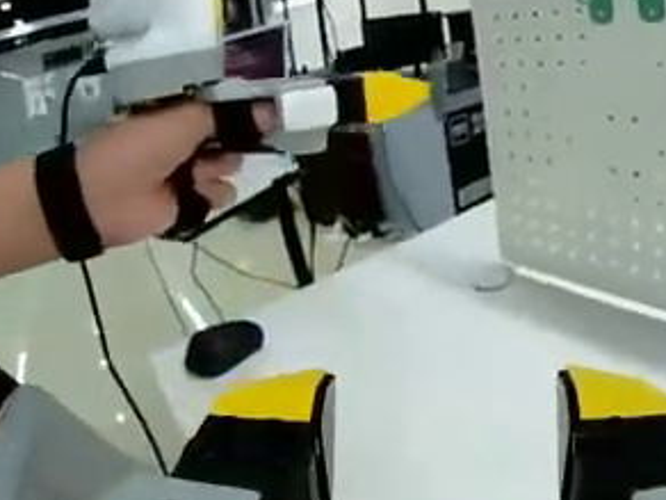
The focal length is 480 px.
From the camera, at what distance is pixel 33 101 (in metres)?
4.79

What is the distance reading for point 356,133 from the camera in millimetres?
2614

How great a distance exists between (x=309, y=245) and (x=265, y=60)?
1996mm

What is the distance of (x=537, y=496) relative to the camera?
28.8 centimetres

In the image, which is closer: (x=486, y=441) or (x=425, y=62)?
(x=486, y=441)

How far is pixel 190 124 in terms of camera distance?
23.5 cm

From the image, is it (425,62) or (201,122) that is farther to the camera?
(425,62)

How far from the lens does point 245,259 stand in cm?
279.7

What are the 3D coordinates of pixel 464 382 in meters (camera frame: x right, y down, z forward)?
(0.114, 0.125, 0.424)

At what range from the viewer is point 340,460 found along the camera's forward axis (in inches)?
14.69

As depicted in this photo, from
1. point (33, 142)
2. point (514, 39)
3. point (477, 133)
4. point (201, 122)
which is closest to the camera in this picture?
point (201, 122)

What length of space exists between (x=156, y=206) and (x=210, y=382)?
0.30 meters

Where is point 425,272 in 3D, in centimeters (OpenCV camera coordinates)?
(12.0, 3.1, 63.1)

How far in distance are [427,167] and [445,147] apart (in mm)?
178

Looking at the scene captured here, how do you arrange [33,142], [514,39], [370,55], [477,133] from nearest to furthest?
[514,39], [477,133], [370,55], [33,142]

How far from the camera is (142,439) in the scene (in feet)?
5.41

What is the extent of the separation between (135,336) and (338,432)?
7.158 feet

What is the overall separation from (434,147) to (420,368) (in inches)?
79.28

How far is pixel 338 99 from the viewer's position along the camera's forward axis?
24.8cm

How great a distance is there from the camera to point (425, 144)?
7.762 ft

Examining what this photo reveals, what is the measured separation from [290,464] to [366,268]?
0.60 metres

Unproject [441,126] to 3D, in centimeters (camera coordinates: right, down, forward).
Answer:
(52.0, -59.5, 223.7)

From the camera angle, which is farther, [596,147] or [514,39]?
[514,39]
